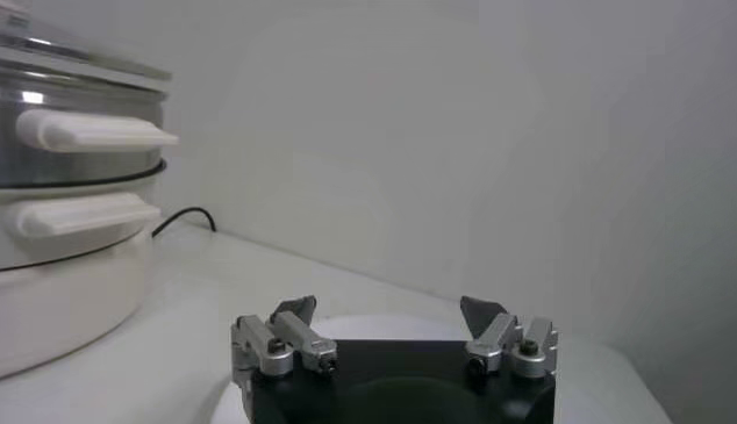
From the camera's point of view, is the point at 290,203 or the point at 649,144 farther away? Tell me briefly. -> The point at 290,203.
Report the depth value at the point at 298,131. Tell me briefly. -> Looks like 58.4 centimetres.
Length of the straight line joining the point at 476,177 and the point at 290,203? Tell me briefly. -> Around 29.0 centimetres, point to point.
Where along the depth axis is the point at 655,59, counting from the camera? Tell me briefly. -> Estimated at 43.6 centimetres.
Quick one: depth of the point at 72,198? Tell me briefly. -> Close to 27.2 centimetres.
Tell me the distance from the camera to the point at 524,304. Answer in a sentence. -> The point at 524,304 sits about 53.5 centimetres away.
